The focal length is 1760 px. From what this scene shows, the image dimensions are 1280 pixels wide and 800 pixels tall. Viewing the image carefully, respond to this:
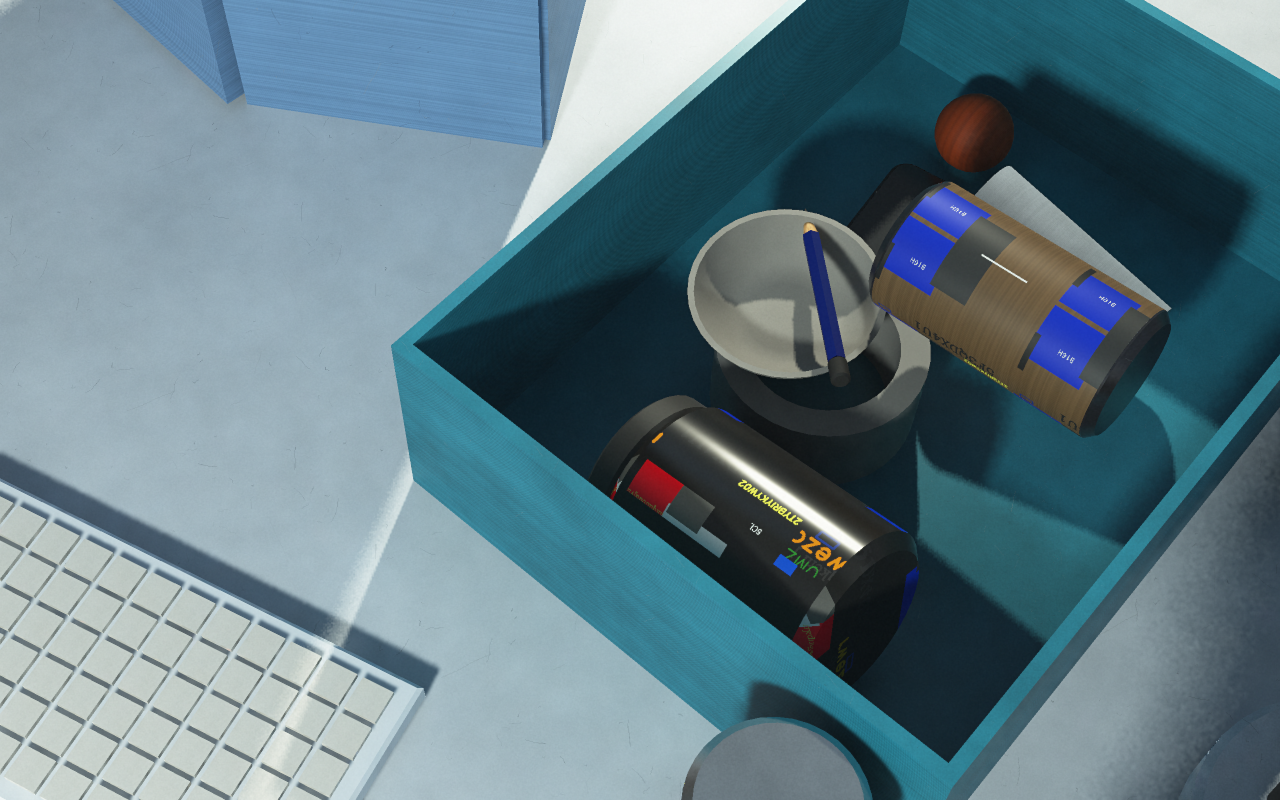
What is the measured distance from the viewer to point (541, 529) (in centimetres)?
78.9

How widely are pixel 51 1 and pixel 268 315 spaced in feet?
0.87

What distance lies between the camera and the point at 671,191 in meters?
0.89

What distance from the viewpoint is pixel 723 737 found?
68.6 cm

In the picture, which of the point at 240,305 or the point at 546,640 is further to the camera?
the point at 240,305

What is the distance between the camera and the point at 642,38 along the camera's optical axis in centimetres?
102.6

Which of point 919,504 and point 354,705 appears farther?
point 919,504

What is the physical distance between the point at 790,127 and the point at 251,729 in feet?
1.42

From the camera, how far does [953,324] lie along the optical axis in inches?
30.66

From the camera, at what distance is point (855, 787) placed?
0.68 metres

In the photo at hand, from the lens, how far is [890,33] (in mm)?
1003

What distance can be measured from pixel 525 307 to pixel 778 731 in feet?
0.83

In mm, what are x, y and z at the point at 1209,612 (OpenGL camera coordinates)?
(272, -101, -841)

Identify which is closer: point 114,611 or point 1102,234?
point 114,611

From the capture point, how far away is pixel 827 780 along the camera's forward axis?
677 millimetres

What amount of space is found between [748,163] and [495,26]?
0.506 feet

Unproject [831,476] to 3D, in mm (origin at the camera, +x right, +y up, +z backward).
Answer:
(94, -37, -861)
